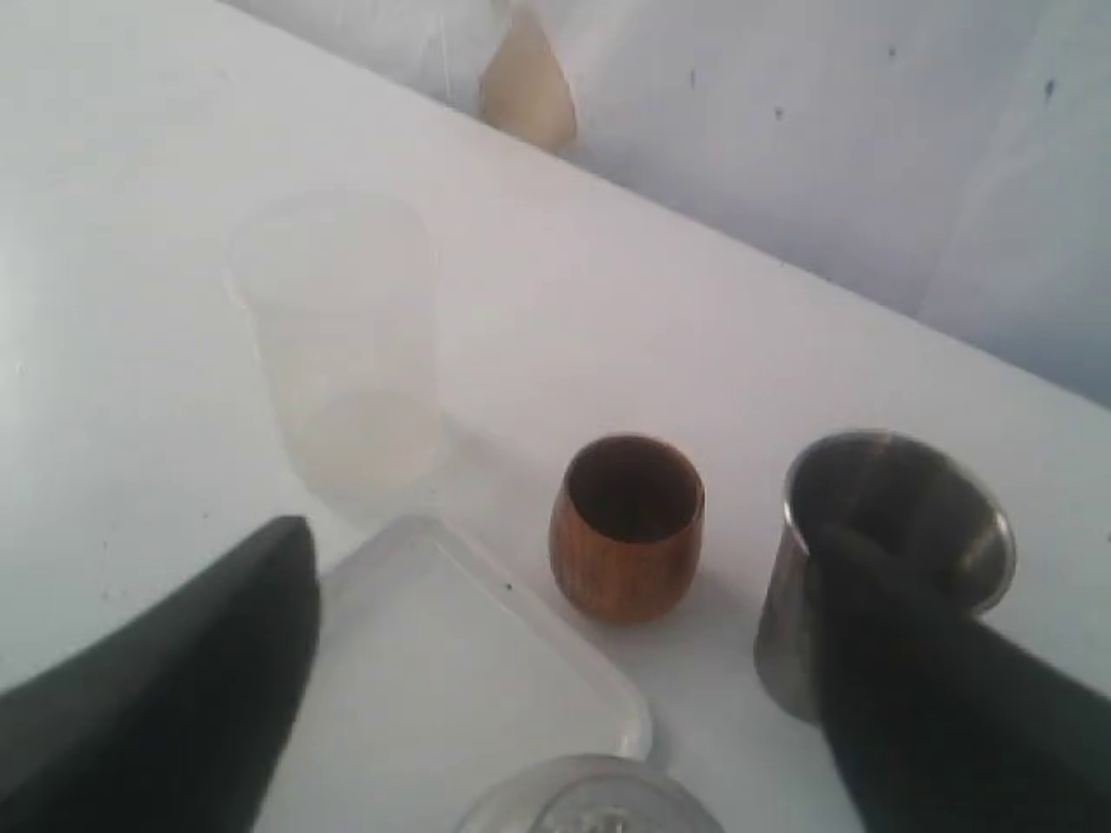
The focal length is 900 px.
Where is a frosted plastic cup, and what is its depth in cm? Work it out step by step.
Location: (334, 268)
Opposite edges: (310, 192), (394, 484)
Span in pixels = √((394 − 310)² + (484 − 192)²) = 304 px
Physical span ≈ 16.2 cm
Distance from the camera = focal length × physical span ÷ span in pixels = 900 × 16.2 ÷ 304 = 48.0 cm
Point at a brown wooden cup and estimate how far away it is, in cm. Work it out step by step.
Location: (631, 504)
Opposite edges: (615, 622), (636, 436)
Span in pixels = √((636 − 615)² + (622 − 436)²) = 187 px
Physical span ≈ 8.8 cm
Distance from the camera = focal length × physical span ÷ span in pixels = 900 × 8.8 ÷ 187 = 42.4 cm
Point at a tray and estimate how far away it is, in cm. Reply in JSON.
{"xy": [448, 684], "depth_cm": 41.4}
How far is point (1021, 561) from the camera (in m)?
0.498
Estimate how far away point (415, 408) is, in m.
0.478
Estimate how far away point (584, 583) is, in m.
0.421
